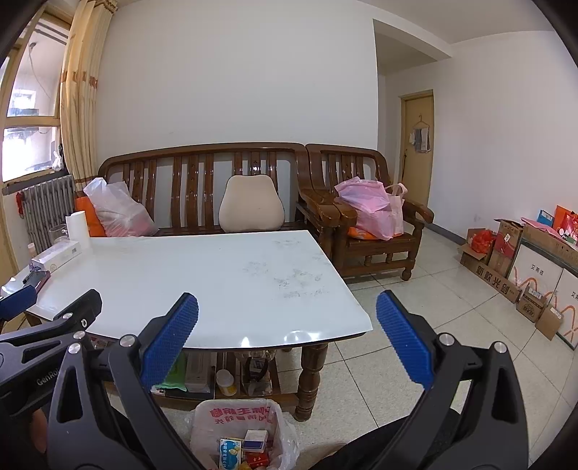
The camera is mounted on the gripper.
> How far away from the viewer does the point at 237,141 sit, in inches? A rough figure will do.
roughly 60 in
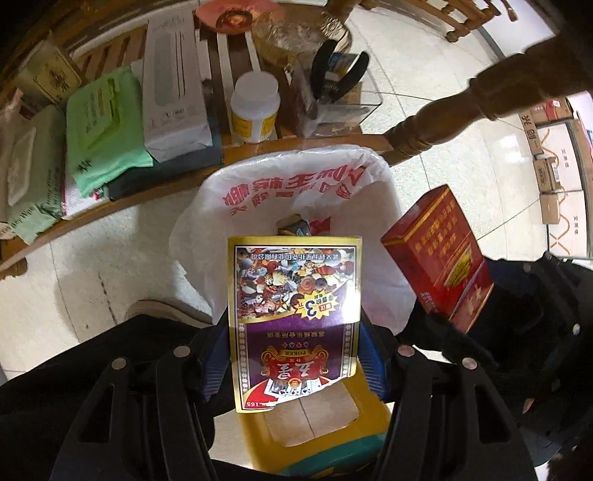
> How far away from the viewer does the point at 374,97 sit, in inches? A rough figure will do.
roughly 8 in
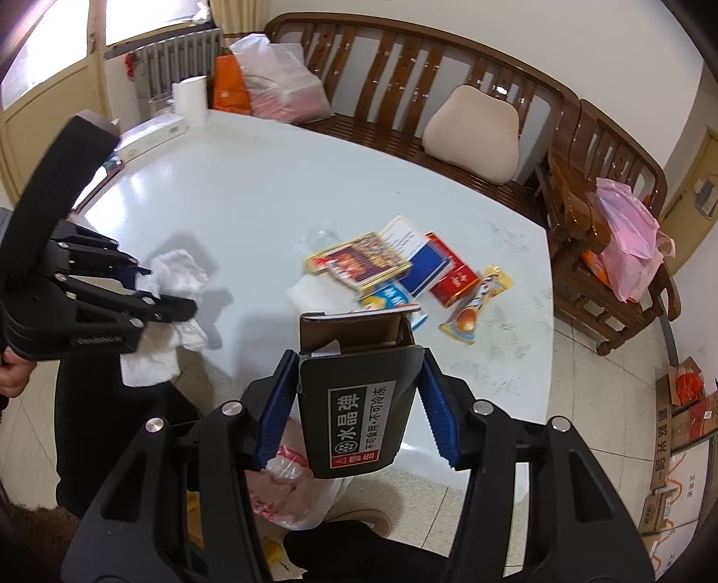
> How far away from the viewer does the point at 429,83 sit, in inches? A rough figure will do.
roughly 40 in
